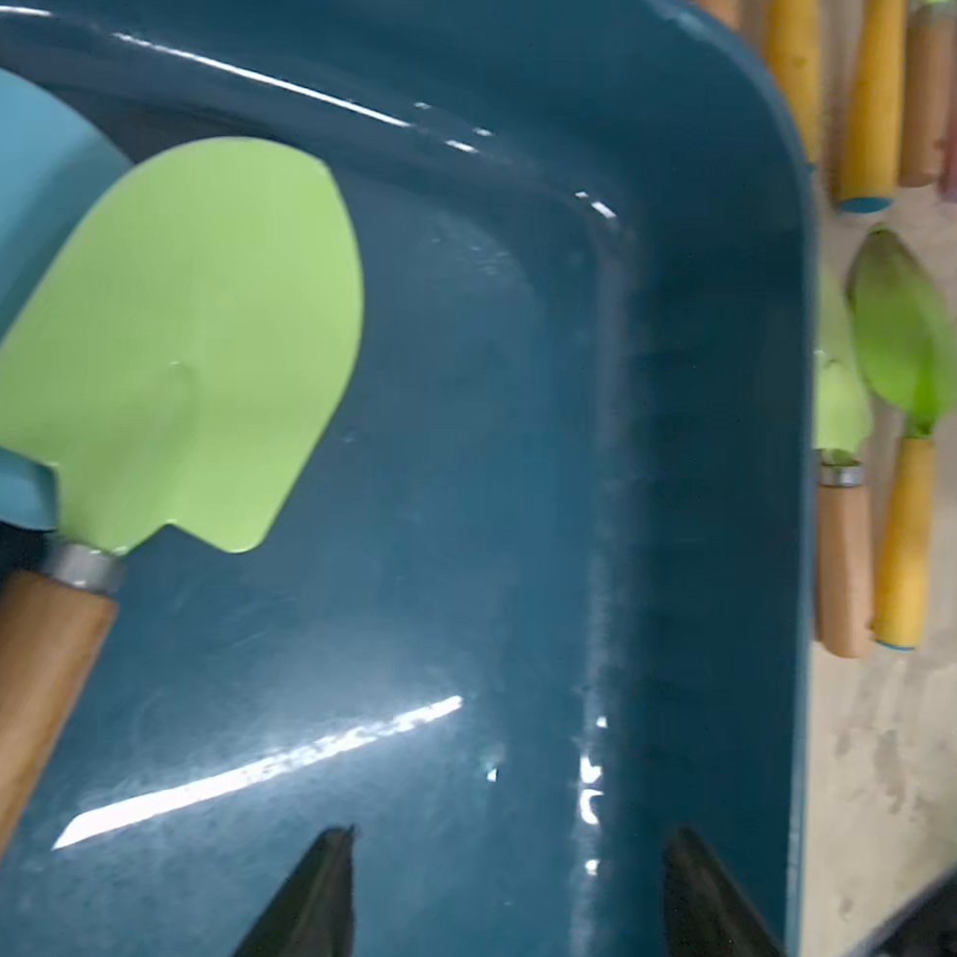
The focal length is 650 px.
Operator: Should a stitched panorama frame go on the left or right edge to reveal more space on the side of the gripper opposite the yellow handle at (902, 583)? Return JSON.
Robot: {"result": "left"}
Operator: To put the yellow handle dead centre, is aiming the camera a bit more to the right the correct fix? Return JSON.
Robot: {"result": "yes"}
